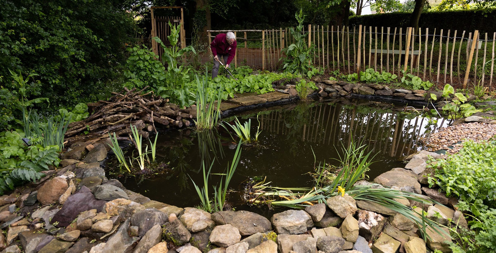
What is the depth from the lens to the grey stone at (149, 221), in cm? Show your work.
Edges: (138, 231), (167, 215)
Actual size across the line of sight ≈ 27.0 cm
Apparent size = √((167 − 138)² + (231 − 215)²) = 33 px
Focal length ≈ 290 px
Depth = focal length × actual size ÷ apparent size = 290 × 27.0 ÷ 33 = 237.3 cm
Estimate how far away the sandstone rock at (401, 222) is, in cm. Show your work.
Edges: (390, 216), (411, 229)
Actual size across the line of sight ≈ 20.3 cm
Apparent size = √((411 − 390)² + (229 − 216)²) = 25 px
Depth = focal length × actual size ÷ apparent size = 290 × 20.3 ÷ 25 = 235.5 cm
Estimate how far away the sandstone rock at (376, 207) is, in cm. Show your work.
Edges: (356, 201), (397, 212)
Actual size across the line of sight ≈ 37.0 cm
Apparent size = √((397 − 356)² + (212 − 201)²) = 42 px
Depth = focal length × actual size ÷ apparent size = 290 × 37.0 ÷ 42 = 255.5 cm
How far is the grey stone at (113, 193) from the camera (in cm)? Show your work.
Edges: (94, 192), (128, 198)
Actual size across the line of sight ≈ 32.9 cm
Apparent size = √((128 − 94)² + (198 − 192)²) = 35 px
Depth = focal length × actual size ÷ apparent size = 290 × 32.9 ÷ 35 = 272.6 cm
